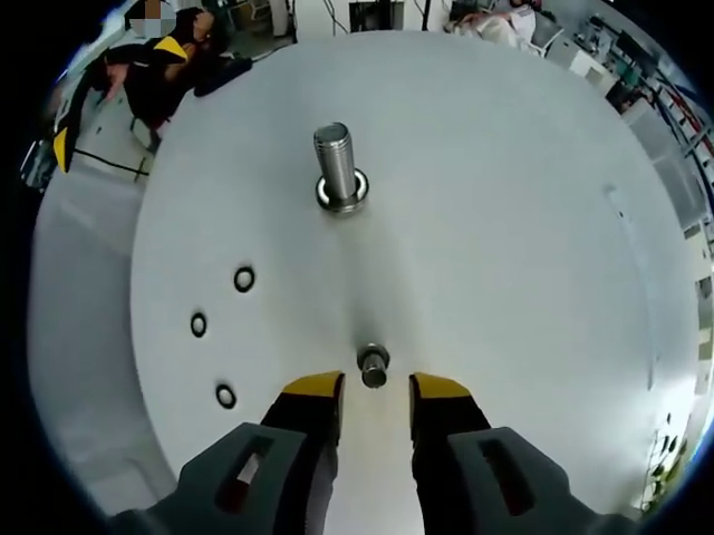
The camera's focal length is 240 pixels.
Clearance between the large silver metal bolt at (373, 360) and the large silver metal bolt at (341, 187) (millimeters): 81 mm
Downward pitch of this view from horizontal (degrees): 73°
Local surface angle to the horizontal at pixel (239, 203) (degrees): 0°
